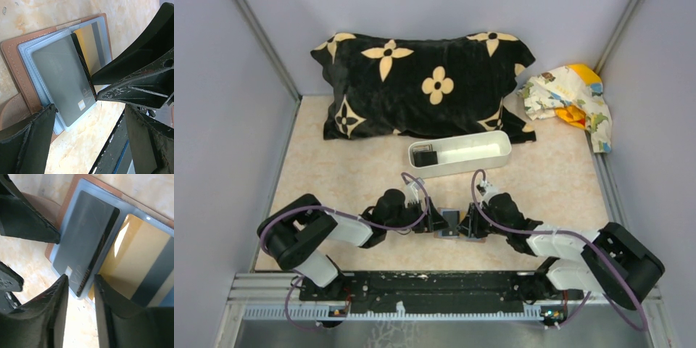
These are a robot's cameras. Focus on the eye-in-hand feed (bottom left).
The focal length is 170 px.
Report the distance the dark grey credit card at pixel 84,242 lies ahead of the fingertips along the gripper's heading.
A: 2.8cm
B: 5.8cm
A
